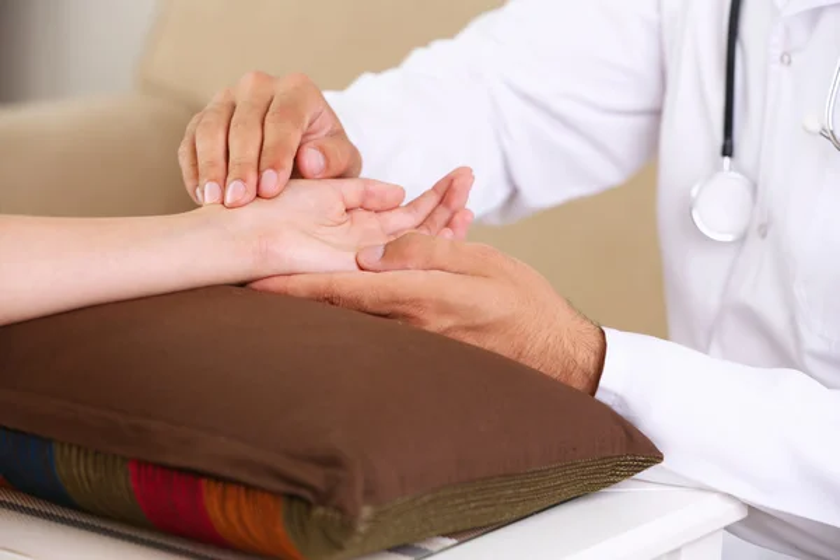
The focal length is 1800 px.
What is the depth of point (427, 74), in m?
1.27
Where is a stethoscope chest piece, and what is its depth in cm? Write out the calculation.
Position in the image: (723, 206)
Endpoints: (714, 240), (731, 171)
Apparent size = √((731 − 714)² + (240 − 171)²) = 71 px
True size ≈ 4.5 cm
Distance = focal length × true size ÷ apparent size = 1800 × 4.5 ÷ 71 = 114.1 cm
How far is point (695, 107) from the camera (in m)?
1.21
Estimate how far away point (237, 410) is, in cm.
75.7
